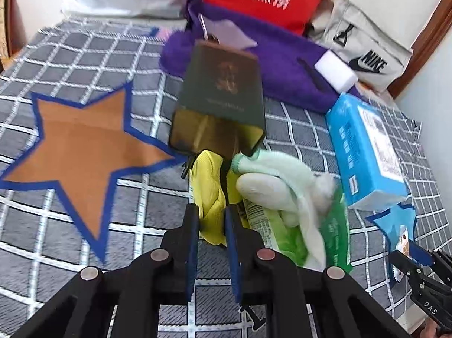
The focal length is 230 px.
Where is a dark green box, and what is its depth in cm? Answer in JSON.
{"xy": [219, 117], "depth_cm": 17.9}
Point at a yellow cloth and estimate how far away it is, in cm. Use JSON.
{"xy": [205, 174], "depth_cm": 14.1}
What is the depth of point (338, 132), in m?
0.287
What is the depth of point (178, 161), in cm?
21.6
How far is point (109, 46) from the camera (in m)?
0.284
